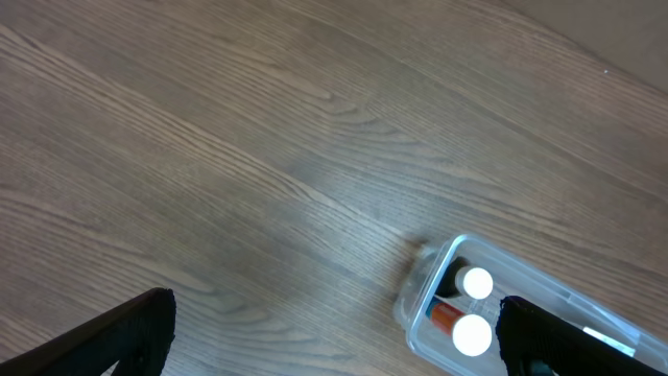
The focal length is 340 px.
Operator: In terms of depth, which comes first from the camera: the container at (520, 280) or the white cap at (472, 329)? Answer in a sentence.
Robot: For the container at (520, 280) versus the white cap at (472, 329), closer to the camera is the white cap.
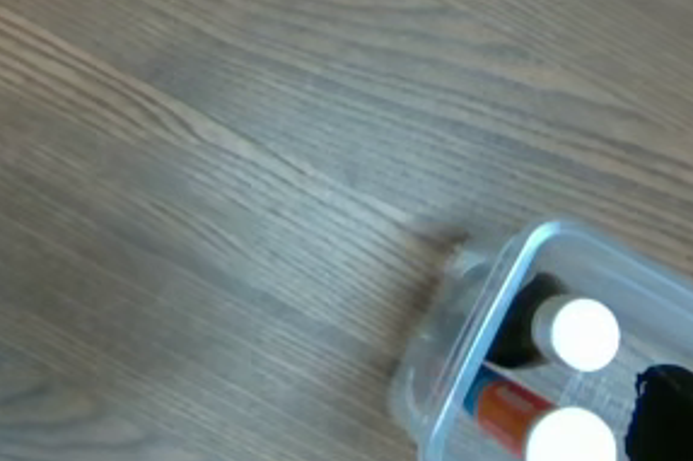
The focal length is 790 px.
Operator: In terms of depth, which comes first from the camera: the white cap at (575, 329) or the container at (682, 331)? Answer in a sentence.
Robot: For the white cap at (575, 329) versus the container at (682, 331), closer to the camera is the white cap.
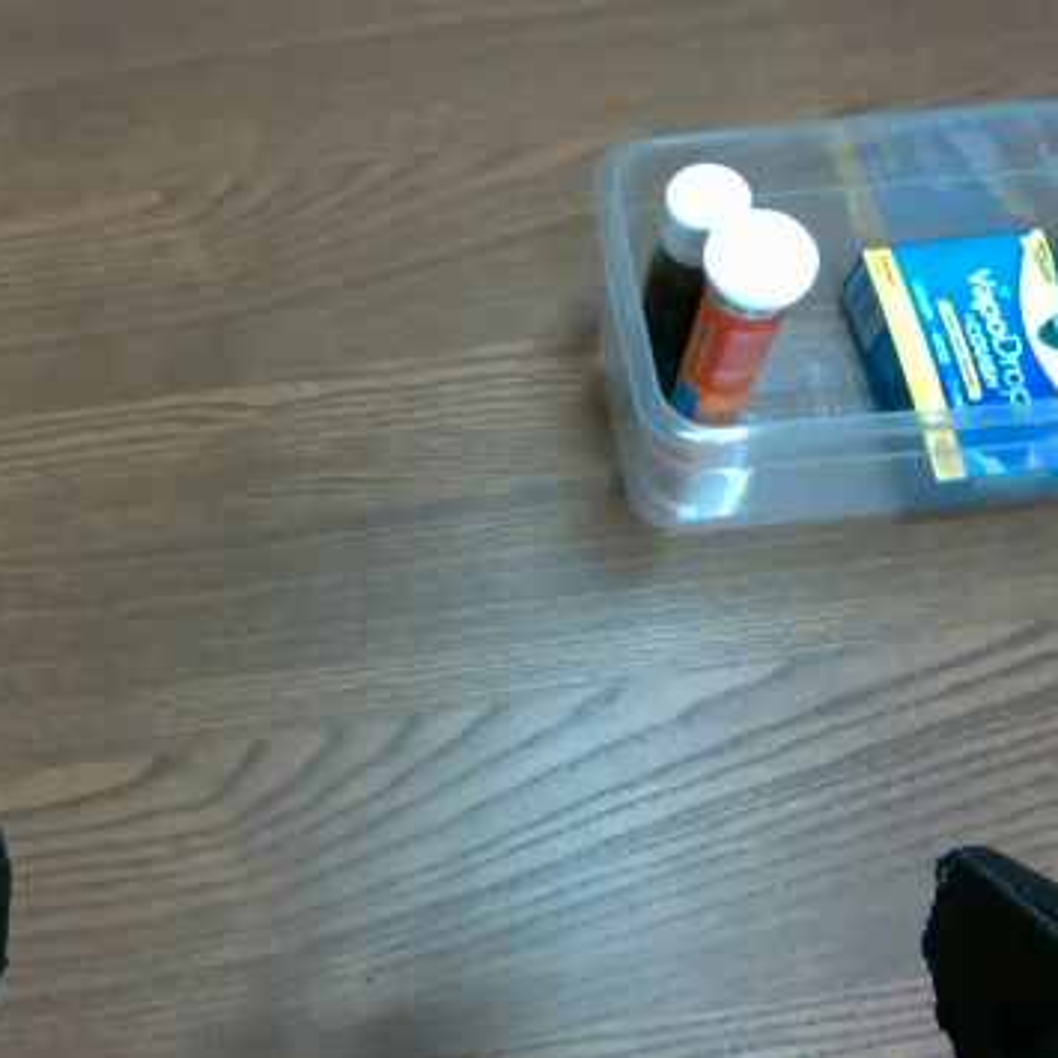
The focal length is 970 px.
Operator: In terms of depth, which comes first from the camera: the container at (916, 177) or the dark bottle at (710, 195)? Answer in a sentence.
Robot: For the container at (916, 177) versus the dark bottle at (710, 195), closer to the camera is the dark bottle.
